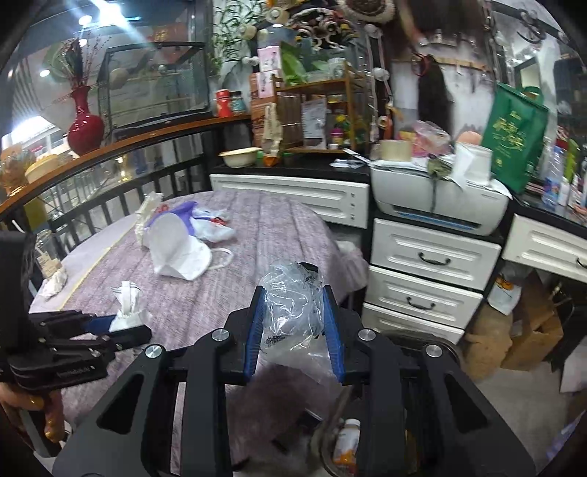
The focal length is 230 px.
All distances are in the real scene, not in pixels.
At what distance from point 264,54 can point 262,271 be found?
117.2 cm

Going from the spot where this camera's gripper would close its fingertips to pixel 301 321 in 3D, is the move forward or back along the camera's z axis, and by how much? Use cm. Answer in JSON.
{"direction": "back", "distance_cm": 1.9}

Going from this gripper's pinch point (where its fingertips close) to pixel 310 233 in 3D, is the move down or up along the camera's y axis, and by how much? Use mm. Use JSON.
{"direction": "up", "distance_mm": 43}

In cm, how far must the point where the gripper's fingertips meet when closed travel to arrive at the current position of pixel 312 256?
22.3

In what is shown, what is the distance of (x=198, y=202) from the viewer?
0.671 m

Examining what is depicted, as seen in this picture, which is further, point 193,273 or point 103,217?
point 103,217

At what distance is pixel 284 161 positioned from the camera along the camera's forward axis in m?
0.889

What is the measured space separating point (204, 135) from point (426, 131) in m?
1.460

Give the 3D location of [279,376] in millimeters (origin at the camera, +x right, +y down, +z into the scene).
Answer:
(-16, 146, 205)

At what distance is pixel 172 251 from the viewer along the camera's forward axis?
34.7 centimetres

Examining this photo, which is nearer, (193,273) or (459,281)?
(193,273)

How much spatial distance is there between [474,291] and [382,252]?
0.364 m

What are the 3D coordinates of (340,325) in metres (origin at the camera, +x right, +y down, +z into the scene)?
(0.018, 0.036, 0.086)

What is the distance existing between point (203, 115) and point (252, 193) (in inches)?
28.38

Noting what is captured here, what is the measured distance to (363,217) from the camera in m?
0.690

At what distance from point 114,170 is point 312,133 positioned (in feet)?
4.233

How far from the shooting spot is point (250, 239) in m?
0.420

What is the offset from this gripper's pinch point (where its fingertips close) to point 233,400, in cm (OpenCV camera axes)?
(-5.9, 11.7, 3.6)

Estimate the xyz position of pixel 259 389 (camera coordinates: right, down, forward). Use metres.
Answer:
(-0.035, 0.152, 0.187)

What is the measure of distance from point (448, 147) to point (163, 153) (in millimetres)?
1688

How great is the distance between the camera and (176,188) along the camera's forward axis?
148.1 centimetres

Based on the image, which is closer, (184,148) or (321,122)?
(321,122)

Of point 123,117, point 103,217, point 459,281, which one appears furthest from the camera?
point 103,217

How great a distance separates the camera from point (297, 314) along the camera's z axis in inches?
4.43

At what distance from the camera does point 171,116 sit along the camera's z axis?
874 mm

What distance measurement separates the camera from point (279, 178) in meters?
0.811

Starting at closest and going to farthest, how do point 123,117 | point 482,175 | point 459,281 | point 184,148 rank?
point 482,175, point 459,281, point 123,117, point 184,148
